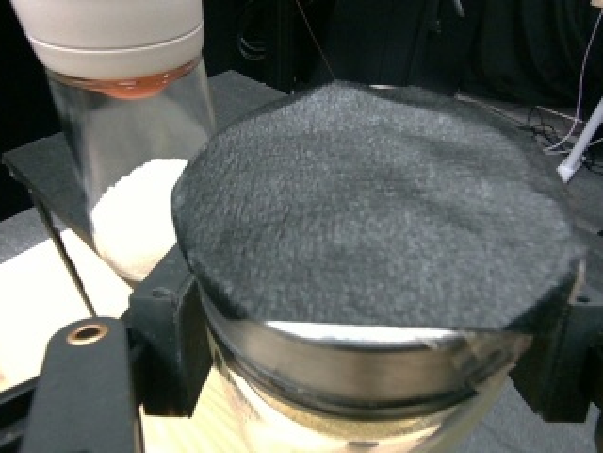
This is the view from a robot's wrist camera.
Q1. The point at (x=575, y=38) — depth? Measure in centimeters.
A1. 169.7

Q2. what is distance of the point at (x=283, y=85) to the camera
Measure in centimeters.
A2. 168.1

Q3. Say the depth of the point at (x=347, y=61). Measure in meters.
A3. 1.654

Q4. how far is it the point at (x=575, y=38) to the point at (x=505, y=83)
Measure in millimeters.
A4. 348

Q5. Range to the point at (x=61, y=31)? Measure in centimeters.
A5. 11.9

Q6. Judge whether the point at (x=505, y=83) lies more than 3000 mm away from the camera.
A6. nope

